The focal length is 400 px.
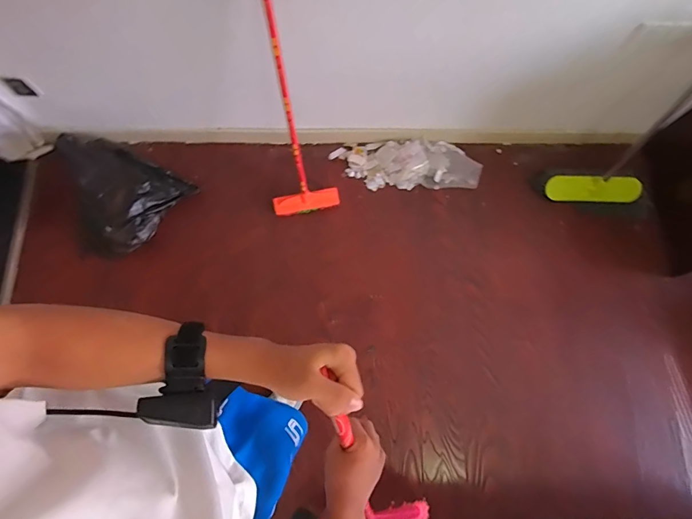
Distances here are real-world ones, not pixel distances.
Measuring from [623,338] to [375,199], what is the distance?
1.072 metres

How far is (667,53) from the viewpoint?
4.029 ft

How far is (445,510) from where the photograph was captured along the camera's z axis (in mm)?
1307

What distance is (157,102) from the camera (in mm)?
1582

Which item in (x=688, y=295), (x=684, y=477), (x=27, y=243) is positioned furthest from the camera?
(x=688, y=295)

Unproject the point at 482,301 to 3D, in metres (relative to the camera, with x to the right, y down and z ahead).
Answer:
(0.493, 0.152, 1.458)

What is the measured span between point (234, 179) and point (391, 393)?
1.022m

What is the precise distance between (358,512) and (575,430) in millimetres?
1180

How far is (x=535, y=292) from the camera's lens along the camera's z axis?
58.84 inches

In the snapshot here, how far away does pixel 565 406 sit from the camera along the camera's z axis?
4.551ft

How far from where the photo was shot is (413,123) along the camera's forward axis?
167.6 cm

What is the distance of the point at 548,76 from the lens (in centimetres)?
142.3

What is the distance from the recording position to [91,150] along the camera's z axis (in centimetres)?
149.1

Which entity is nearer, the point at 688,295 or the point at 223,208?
the point at 223,208

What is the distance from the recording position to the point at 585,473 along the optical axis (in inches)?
52.04

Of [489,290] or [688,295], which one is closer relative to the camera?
[489,290]

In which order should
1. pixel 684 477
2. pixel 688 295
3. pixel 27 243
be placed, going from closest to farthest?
pixel 684 477
pixel 27 243
pixel 688 295

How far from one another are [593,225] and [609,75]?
55.0cm

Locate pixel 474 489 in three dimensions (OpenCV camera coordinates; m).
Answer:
(0.426, 0.760, 1.331)

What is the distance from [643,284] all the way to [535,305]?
47.0 centimetres

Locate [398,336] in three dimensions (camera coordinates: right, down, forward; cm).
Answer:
(19.5, 28.9, 150.3)

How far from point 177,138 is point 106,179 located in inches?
14.37

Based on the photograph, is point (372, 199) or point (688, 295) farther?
point (688, 295)
